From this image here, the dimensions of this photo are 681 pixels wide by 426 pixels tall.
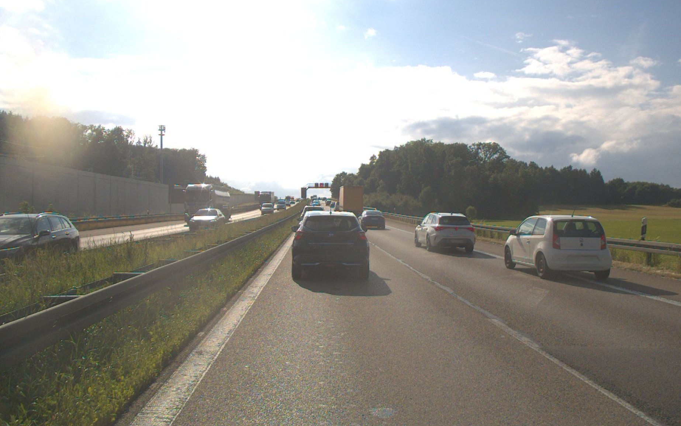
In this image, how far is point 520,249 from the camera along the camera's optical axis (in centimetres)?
1585

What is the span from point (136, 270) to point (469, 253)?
1586 cm

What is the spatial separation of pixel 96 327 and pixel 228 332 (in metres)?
2.06

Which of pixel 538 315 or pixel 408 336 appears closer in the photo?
pixel 408 336

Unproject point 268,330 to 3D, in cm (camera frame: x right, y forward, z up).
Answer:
(-91, 761, -143)

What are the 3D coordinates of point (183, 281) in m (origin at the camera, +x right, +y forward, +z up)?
(-2.42, 9.21, -1.01)

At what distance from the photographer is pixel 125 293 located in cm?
644

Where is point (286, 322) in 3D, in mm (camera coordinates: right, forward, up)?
(-733, 8163, -1420)

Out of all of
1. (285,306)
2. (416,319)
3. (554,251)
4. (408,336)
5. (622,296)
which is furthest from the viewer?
(554,251)

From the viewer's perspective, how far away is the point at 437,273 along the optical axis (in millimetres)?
14728

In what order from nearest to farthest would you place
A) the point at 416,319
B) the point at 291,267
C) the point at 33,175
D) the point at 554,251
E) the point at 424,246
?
the point at 416,319 → the point at 554,251 → the point at 291,267 → the point at 424,246 → the point at 33,175

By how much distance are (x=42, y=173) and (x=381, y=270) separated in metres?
48.4

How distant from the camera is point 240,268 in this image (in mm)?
12880

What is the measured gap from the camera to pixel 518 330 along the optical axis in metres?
7.81

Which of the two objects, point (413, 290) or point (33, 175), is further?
point (33, 175)

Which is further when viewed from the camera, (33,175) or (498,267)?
(33,175)

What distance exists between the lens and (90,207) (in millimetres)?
66006

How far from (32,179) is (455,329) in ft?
175

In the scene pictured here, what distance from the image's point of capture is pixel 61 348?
4.91 m

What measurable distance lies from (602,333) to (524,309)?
1963mm

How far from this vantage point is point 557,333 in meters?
7.62

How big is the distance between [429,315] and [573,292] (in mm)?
4311

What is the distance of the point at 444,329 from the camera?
776 cm
